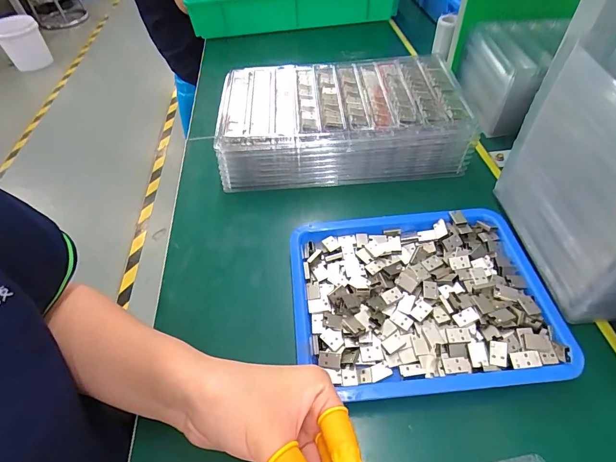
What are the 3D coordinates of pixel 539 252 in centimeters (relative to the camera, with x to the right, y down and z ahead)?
(21.5, 2.0, 33.6)

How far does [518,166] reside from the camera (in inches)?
14.86

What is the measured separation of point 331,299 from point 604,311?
0.727 feet

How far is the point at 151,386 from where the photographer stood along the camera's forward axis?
0.230 meters

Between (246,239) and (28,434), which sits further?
(246,239)

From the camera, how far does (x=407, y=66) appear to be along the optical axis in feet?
1.549

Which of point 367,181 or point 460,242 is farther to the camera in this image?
point 367,181

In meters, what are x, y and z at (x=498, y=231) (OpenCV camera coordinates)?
(0.188, 0.001, 0.357)

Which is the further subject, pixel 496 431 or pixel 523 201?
pixel 523 201

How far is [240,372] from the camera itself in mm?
216

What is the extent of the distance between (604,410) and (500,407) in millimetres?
74

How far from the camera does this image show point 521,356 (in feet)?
0.901

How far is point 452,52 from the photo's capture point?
55.1cm

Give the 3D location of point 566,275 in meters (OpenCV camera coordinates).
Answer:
(0.219, 0.038, 0.307)

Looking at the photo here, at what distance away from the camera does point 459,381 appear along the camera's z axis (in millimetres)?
268

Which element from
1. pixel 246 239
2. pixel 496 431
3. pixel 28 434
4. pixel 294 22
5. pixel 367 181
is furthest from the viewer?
pixel 294 22

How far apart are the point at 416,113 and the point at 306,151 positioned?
137mm

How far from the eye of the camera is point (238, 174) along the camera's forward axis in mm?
439

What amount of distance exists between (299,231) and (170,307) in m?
0.150

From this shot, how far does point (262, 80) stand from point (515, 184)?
0.342 meters

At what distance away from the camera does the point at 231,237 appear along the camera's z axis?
1.305ft

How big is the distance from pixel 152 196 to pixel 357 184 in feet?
4.418

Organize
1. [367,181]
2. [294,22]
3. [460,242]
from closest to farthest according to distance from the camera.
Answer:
[460,242] → [367,181] → [294,22]
